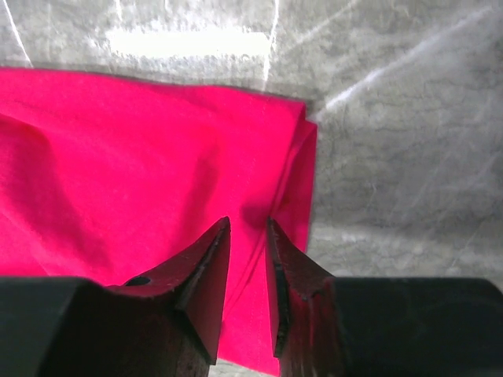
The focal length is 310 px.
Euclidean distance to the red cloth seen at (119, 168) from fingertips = 7.7 centimeters
